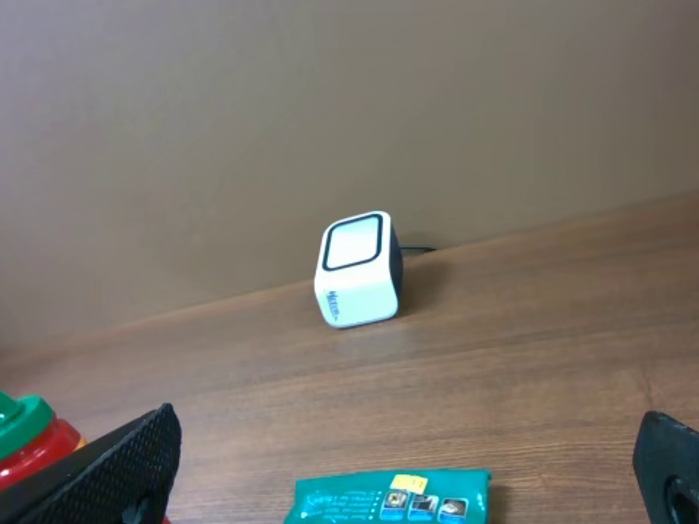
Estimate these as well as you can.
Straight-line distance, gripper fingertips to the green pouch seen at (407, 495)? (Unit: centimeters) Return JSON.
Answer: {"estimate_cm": 21.2}
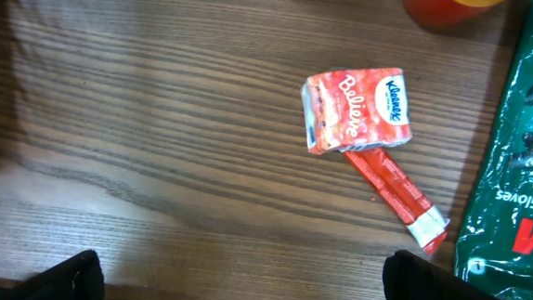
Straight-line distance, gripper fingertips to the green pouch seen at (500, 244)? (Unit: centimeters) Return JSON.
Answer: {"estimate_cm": 25.9}
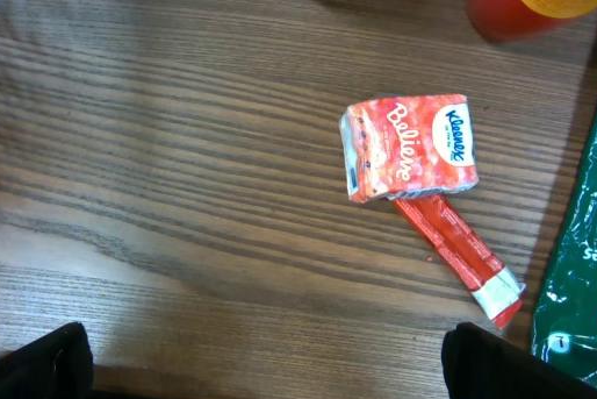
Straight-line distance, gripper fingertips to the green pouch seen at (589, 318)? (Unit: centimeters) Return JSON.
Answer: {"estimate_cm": 26.0}
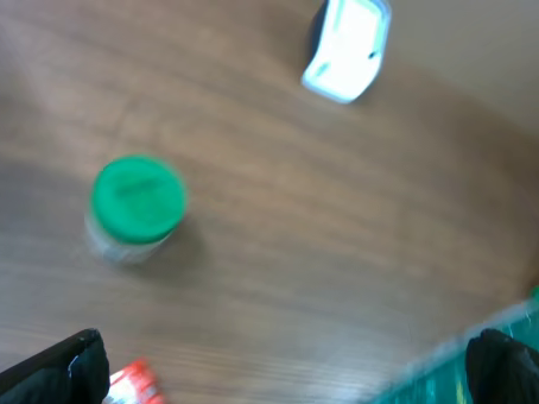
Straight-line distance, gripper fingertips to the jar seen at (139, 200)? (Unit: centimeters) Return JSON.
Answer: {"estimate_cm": 22.1}
